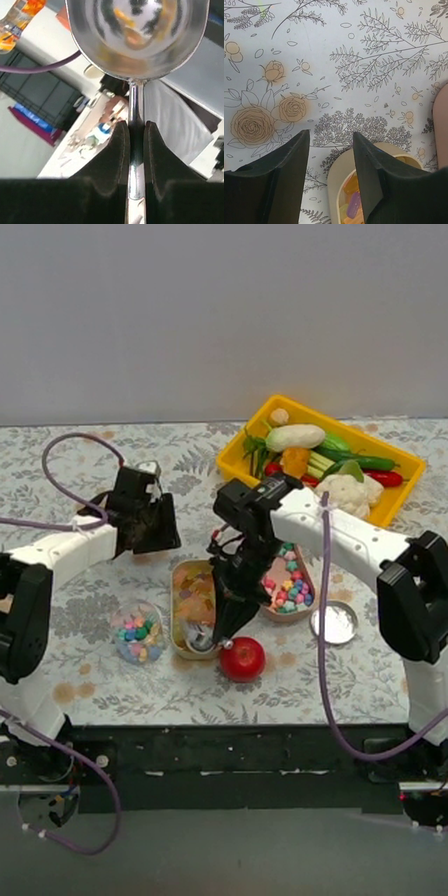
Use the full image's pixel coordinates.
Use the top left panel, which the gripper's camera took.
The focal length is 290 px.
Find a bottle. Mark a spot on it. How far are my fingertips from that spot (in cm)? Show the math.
Where the fingertips would meet: pixel (139, 127), depth ≈ 14.9 cm
Bottle: pixel (17, 21), depth ≈ 73.6 cm
Forward = object depth - fingertip depth = 73.6 - 14.9 = 58.7 cm
Right of the fingertips ≈ -31.8 cm
Down from the fingertips ≈ -19.6 cm
Straight-line distance = √(forward² + right² + down²) = √(58.7² + (-31.8)² + (-19.6)²) = 69.6 cm
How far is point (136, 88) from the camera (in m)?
0.123
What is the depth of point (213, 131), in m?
1.137
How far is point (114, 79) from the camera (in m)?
1.064
